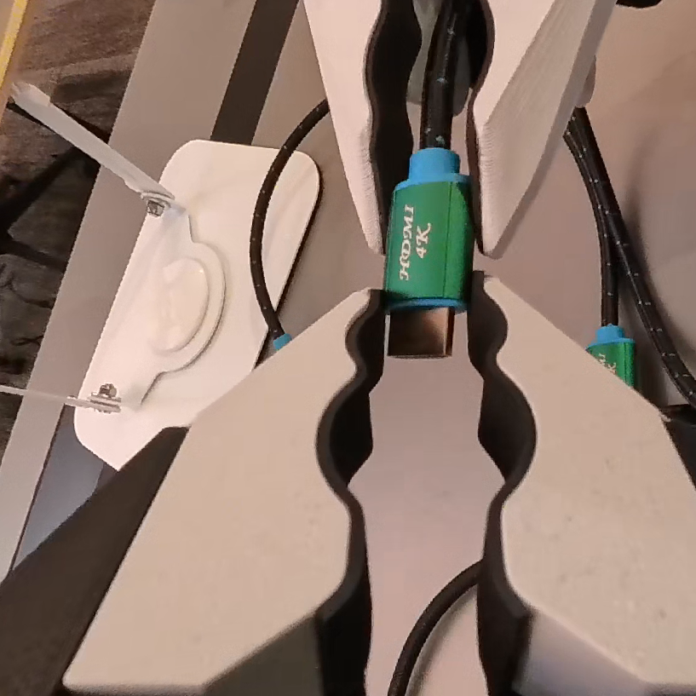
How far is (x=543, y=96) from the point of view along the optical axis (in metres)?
0.125

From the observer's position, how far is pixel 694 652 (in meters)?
0.061

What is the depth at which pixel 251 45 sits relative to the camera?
1.615ft

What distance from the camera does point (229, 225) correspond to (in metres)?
0.452

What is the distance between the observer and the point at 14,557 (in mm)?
532

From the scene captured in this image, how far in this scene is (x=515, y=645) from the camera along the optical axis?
6.8 centimetres

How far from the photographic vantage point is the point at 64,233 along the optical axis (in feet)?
7.080

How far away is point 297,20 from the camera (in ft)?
1.527
